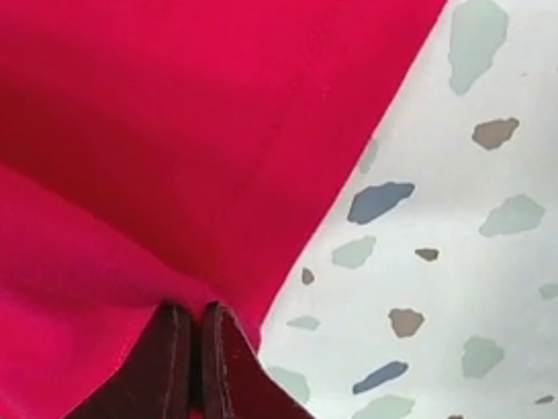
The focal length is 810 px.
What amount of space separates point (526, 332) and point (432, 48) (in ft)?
0.298

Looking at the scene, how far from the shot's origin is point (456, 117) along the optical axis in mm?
178

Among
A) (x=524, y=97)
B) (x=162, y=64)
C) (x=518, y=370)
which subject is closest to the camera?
(x=162, y=64)

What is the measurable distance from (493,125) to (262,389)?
102 millimetres

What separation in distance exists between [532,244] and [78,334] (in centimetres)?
11.1

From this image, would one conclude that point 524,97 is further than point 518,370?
No

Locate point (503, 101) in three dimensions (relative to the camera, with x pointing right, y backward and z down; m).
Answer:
(0.048, -0.177, -0.023)

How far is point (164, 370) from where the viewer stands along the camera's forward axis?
10.6 cm

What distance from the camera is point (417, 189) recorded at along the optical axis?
18.7cm

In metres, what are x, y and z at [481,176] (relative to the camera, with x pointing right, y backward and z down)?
(0.046, -0.188, -0.007)

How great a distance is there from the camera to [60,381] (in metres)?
0.184

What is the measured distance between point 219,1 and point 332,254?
69mm

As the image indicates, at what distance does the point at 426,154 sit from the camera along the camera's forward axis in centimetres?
18.2

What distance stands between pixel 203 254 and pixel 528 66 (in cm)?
8.0

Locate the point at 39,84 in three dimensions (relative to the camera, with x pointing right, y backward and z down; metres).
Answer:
(-0.046, -0.153, -0.024)

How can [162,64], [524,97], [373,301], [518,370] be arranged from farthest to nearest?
[518,370]
[373,301]
[524,97]
[162,64]

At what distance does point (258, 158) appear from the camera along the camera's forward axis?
17.0 centimetres

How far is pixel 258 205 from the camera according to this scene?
0.177 m

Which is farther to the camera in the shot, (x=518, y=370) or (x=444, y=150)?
(x=518, y=370)

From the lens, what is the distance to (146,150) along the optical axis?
16.4cm

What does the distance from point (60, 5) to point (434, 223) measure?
0.099 metres

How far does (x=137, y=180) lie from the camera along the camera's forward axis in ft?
0.550

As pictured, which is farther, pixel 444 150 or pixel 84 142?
pixel 444 150
